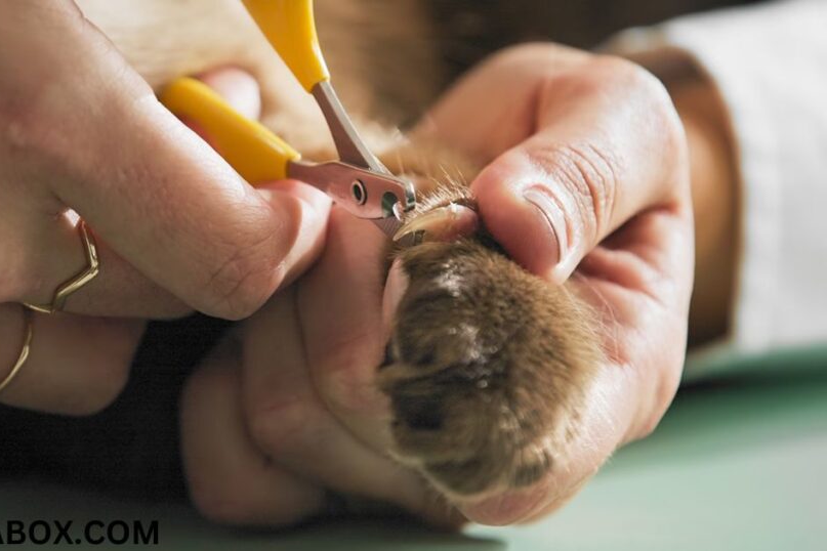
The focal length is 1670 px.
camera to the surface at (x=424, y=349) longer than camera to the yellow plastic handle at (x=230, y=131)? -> no
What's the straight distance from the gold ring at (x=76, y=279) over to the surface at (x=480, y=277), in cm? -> about 7.1 cm
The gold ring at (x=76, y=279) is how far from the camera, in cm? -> about 28.1 cm
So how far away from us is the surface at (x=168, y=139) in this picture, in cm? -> about 26.2 cm
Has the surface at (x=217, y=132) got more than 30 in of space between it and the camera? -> no
